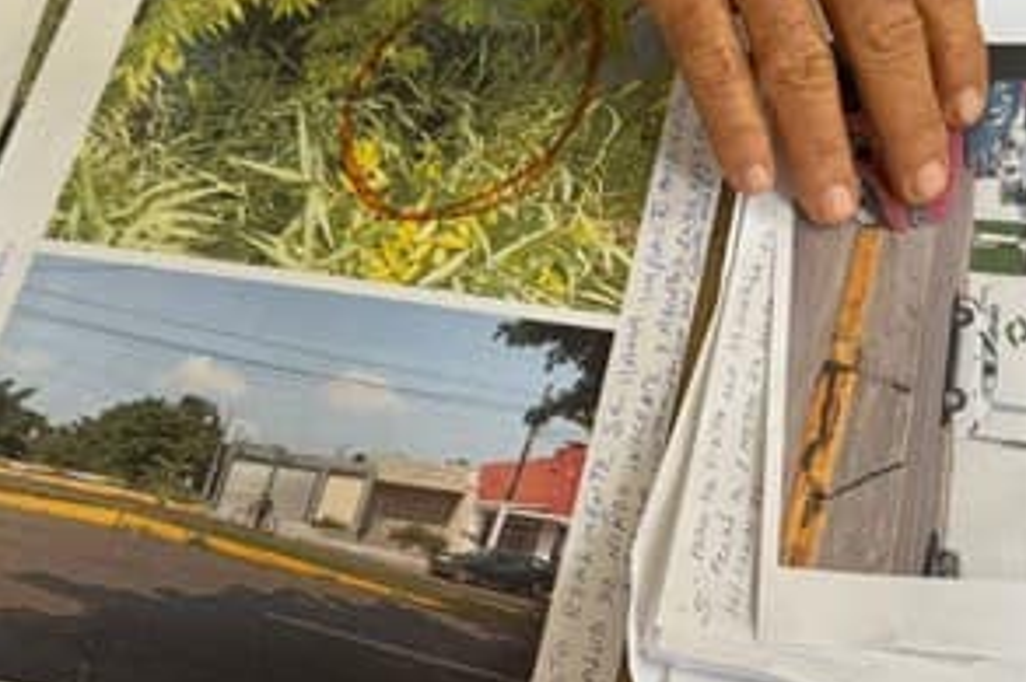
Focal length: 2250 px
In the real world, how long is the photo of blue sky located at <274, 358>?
Probably 160 millimetres.

